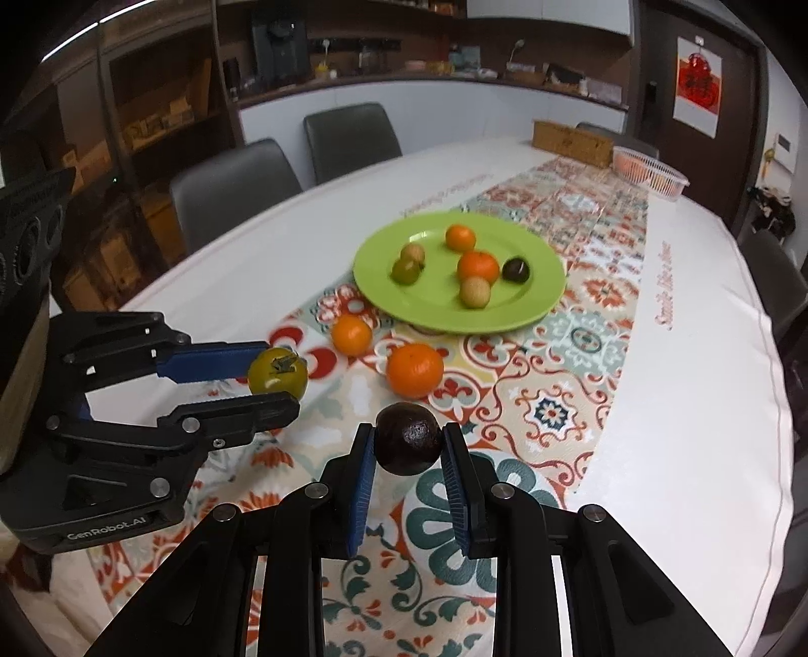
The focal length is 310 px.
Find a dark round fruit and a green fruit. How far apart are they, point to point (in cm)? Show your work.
Dark round fruit: pixel (408, 443), depth ≈ 11.1 cm
Green fruit: pixel (405, 272), depth ≈ 29.2 cm
Gap in the image plane ≈ 10.7 cm
Depth gap = 29.2 - 11.1 = 18.1 cm
Distance = sqrt(gap in the image plane^2 + depth gap^2) = sqrt(10.7^2 + 18.1^2) = 21.0 cm
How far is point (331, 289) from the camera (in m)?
0.318
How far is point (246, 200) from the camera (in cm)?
74.0
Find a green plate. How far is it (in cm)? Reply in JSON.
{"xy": [430, 304], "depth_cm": 27.7}
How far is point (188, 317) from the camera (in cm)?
31.1
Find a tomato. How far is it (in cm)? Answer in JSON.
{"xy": [279, 370], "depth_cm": 12.6}
